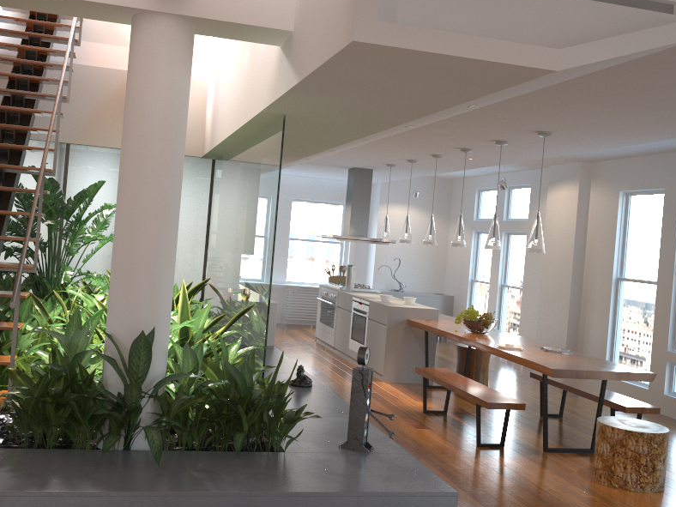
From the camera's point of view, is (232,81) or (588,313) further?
(588,313)

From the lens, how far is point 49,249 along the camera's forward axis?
6695mm

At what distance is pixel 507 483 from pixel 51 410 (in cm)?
301

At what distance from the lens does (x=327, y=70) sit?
135 inches

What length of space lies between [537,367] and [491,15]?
3351mm

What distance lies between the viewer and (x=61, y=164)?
7753 millimetres

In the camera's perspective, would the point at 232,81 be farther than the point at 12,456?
Yes

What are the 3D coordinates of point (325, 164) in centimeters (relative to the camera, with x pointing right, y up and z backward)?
(-17, 122, -1039)

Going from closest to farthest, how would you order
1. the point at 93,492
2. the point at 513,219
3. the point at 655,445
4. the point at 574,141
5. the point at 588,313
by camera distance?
the point at 93,492, the point at 655,445, the point at 574,141, the point at 588,313, the point at 513,219

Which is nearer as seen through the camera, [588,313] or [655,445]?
[655,445]

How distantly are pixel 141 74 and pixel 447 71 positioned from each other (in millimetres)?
1551

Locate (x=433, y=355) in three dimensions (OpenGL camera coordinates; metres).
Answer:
(1.06, -1.13, -8.53)

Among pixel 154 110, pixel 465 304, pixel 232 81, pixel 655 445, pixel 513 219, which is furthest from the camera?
pixel 465 304

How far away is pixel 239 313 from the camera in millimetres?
4966

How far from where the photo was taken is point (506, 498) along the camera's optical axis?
15.7ft

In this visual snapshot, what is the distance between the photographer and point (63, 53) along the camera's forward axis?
6.76 metres

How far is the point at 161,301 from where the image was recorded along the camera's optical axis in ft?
12.7

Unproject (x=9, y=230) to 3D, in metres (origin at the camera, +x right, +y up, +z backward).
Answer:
(-2.74, 0.19, -6.23)

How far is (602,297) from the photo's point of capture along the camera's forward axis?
9054 mm

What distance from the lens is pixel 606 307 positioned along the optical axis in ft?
29.4

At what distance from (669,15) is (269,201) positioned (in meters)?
2.57

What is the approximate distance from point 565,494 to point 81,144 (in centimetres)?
560

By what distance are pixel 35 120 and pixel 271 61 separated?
410 centimetres
